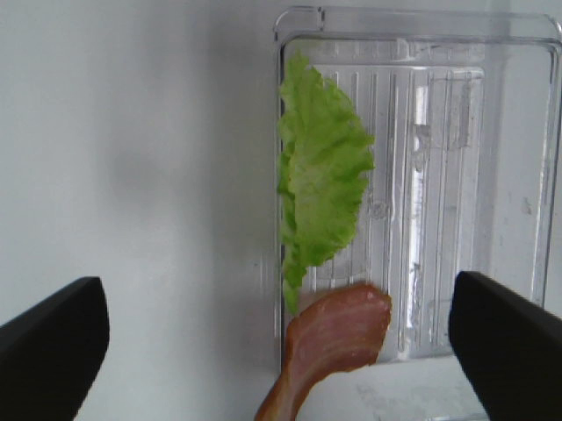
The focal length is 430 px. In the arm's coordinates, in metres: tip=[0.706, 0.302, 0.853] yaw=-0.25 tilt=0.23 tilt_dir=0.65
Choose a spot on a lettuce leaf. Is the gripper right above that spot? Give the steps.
Lettuce leaf: at (327, 157)
Spot straight below the gripper: (244, 210)
Gap right in the image ≈ 0.043 m
Gap up in the image ≈ 0.030 m
Image right, in the arm's axes = (cos(yaw), sin(yaw)) = (cos(-0.25), sin(-0.25)) = (0.969, -0.247)
Image up, in the arm's axes = (-sin(yaw), cos(yaw)) = (0.247, 0.969)
Move = gap right × image right + gap up × image up = 0.043 × (0.969, -0.247) + 0.030 × (0.247, 0.969) = (0.049, 0.018) m
New position = tip + move = (0.706, 0.302) + (0.049, 0.018) = (0.755, 0.320) m
Length of the move = √(0.049² + 0.018²) = 0.052 m
Lined up (within 0.02 m)? 0.052 ≥ 0.02, so no
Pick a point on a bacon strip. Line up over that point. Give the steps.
Bacon strip: at (338, 333)
Spot straight below the gripper: (244, 210)
Gap right in the image ≈ 0.052 m
Gap up in the image ≈ -0.071 m
Image right, in the arm's axes = (cos(yaw), sin(yaw)) = (cos(-0.25), sin(-0.25)) = (0.969, -0.247)
Image up, in the arm's axes = (-sin(yaw), cos(yaw)) = (0.247, 0.969)
Move = gap right × image right + gap up × image up = 0.052 × (0.969, -0.247) + (-0.071) × (0.247, 0.969) = (0.033, -0.082) m
New position = tip + move = (0.706, 0.302) + (0.033, -0.082) = (0.739, 0.220) m
Length of the move = √(0.033² + (-0.082)²) = 0.088 m
Already lined up (within 0.02 m)? 0.088 ≥ 0.02, so no
